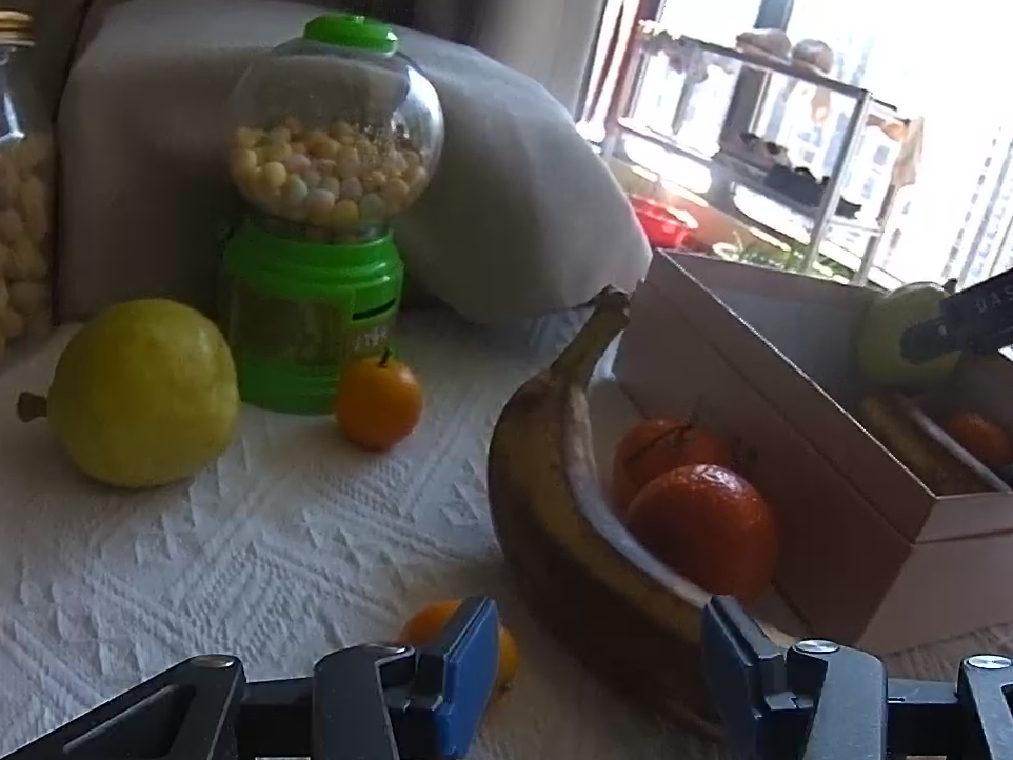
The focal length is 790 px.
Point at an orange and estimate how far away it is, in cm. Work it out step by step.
Location: (701, 518)
Opposite edges: (649, 483), (775, 570)
Size in pixels = sqrt((775 - 649)**2 + (570 - 483)**2) = 153 px
Actual size ~ 4.8 cm
Distance from the camera = focal length * actual size / size in pixels = 790 * 4.8 / 153 = 24.8 cm
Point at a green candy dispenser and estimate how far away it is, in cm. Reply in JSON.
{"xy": [333, 114], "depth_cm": 26.4}
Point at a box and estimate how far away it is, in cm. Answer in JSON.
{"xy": [889, 565], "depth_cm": 22.7}
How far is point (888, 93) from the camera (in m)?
2.19
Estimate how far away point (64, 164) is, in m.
0.26
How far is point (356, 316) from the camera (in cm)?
29.1
